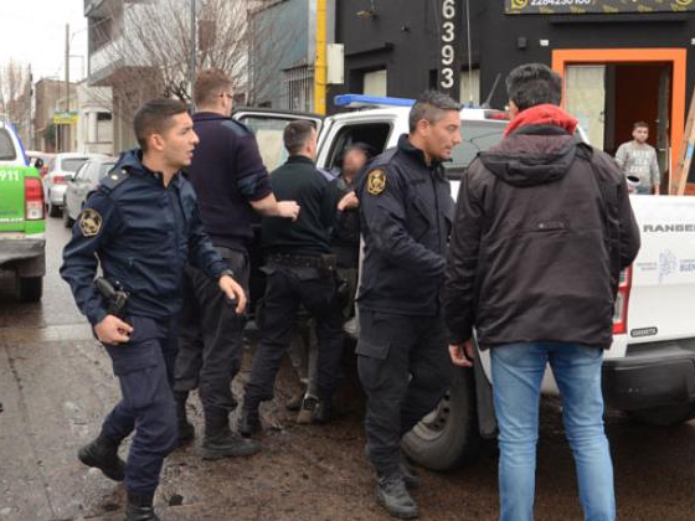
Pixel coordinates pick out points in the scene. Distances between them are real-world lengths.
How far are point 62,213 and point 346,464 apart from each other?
19.1m

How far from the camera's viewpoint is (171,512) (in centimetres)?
410

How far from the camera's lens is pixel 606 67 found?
50.2ft

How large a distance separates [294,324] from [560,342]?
96.3 inches

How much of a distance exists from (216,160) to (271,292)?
0.83 meters

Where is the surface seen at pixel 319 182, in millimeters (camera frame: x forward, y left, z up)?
(5251, 159, 442)

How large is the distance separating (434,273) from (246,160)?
1.42m

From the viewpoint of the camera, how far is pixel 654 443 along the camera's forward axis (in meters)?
5.26

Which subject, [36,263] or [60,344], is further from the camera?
[36,263]

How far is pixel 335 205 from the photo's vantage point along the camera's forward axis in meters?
5.26

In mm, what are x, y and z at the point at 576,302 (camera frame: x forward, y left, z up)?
(3141, -782, -142)

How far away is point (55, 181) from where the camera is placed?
22122mm

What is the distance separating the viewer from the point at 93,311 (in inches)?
142

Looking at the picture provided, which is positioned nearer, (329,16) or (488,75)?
(488,75)

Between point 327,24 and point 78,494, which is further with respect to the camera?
point 327,24

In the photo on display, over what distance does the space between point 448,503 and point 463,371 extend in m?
0.61

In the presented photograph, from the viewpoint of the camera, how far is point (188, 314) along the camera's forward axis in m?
5.01

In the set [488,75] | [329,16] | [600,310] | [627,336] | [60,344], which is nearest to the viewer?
[600,310]

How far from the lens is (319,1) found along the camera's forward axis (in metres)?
18.8

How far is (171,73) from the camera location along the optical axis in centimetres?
2433

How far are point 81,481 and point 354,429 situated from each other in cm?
165

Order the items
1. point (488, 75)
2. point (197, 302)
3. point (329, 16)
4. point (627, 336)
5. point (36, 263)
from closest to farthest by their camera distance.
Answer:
point (627, 336) → point (197, 302) → point (36, 263) → point (488, 75) → point (329, 16)

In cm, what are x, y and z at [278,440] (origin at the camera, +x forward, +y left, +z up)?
(522, 39, -102)
